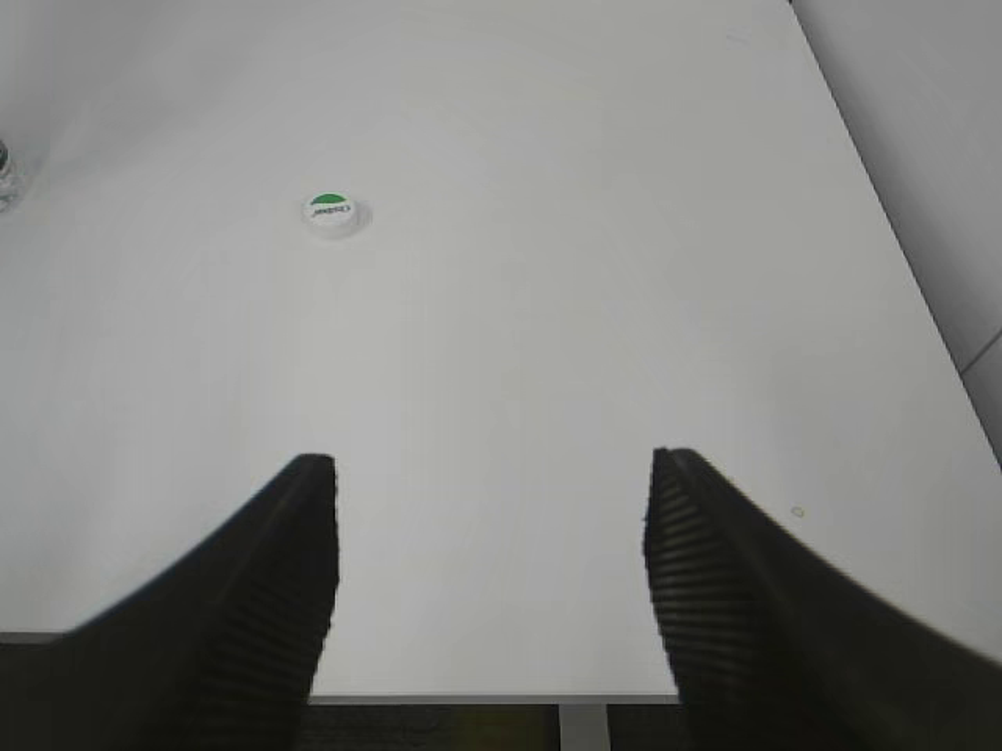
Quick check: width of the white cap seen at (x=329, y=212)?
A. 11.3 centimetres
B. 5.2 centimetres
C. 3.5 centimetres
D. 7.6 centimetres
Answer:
C
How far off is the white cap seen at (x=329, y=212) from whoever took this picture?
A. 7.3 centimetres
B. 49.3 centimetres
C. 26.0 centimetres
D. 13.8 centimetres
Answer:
B
